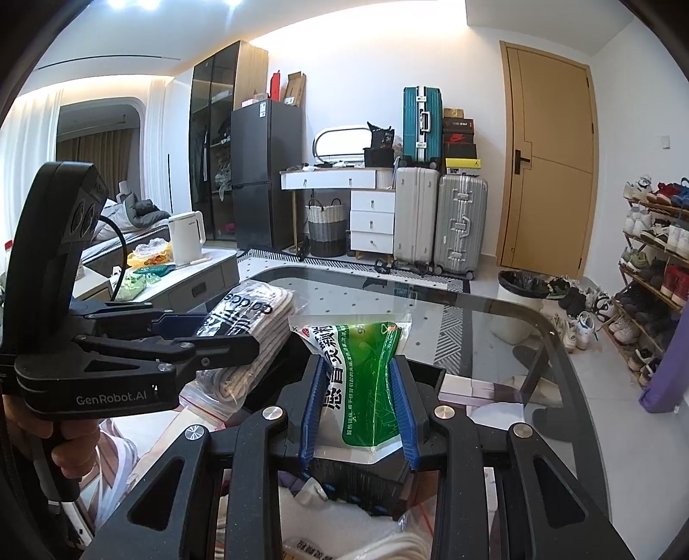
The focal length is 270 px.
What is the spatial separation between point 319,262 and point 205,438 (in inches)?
82.00

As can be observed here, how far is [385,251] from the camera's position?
6.571 feet

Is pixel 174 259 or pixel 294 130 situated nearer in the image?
pixel 174 259

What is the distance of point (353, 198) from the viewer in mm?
1910

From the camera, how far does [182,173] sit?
7.934 feet

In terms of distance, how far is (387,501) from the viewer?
0.136 m

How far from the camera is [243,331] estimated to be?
158 mm

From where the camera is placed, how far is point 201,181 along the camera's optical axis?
241.8cm

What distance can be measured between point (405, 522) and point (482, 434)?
108mm

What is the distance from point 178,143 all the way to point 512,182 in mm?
3621

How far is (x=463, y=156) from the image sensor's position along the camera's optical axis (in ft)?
5.174

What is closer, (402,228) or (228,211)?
(402,228)

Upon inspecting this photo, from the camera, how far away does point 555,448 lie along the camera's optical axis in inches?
7.62

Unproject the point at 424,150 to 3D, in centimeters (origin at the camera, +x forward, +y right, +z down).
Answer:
(159.8, 46.8, -102.9)

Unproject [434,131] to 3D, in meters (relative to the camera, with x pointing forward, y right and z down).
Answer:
(1.520, 0.536, -1.162)

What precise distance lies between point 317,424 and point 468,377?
0.284 meters

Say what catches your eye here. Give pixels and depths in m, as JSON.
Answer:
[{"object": "black box", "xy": [362, 478], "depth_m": 0.133}]
